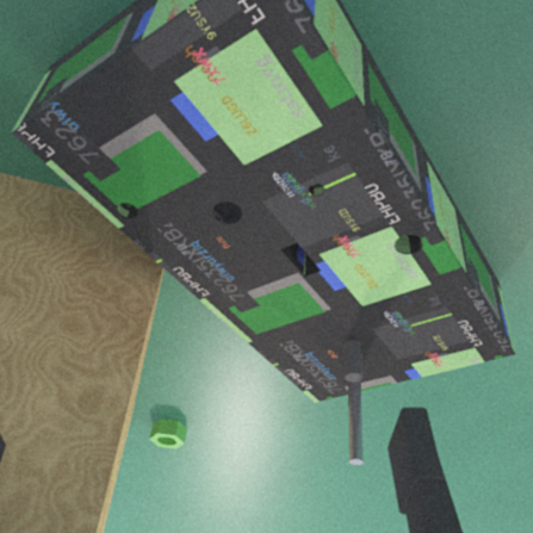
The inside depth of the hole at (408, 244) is 7 millimetres.
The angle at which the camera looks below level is 42°.
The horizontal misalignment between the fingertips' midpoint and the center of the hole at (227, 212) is 3 millimetres.
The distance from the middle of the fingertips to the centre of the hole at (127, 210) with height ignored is 33 millimetres.
